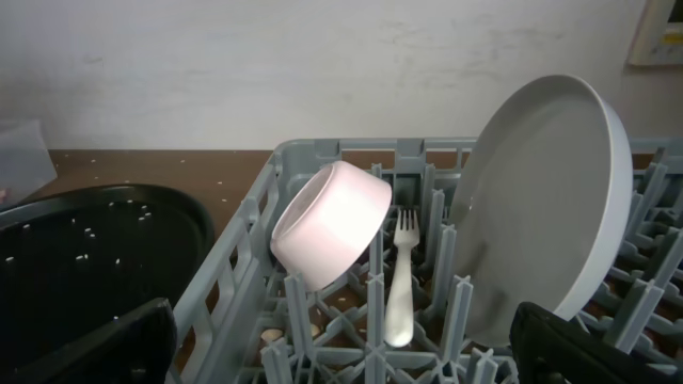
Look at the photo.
[request] What depth does the camera see the wall at (319, 64) at? Report lengths in centimetres.
[reply] 57.0 cm.
[request] Depth of the point at (340, 285) from the viewer? Report lengths in centimetres.
[reply] 32.1 cm.
[request] Is the distance from the camera to the point at (374, 108) smaller than the distance from the camera to the bowl at (328, 223)?
[reply] No.
